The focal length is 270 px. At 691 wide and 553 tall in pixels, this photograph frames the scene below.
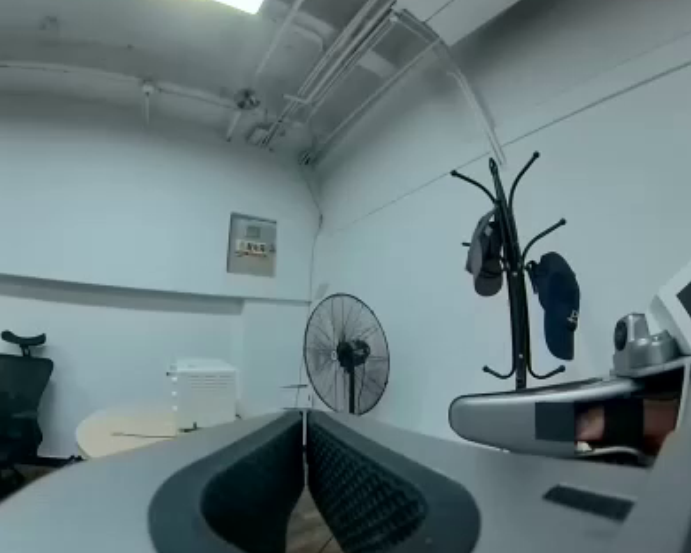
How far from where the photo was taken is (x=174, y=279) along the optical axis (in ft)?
6.219

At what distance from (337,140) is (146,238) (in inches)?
82.60

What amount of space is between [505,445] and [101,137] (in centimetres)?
292.8

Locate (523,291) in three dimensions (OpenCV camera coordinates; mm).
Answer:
(563, 45, 787)

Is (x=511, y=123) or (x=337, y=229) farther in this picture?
(x=337, y=229)

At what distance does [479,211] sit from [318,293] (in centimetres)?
164.8

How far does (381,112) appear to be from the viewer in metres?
2.245

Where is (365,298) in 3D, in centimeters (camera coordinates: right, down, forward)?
(16.8, 18.0, 218.2)

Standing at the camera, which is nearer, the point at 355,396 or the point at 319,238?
the point at 355,396

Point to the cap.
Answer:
[553, 307]

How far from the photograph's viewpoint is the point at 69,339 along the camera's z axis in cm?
134.8

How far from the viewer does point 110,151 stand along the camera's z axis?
1.643m

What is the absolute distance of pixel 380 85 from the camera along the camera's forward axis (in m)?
2.146

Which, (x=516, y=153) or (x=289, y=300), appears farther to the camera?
(x=289, y=300)

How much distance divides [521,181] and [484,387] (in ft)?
3.708

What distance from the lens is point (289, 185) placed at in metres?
2.749

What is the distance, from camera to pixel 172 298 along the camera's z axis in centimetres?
191.2

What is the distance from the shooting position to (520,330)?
76.4cm
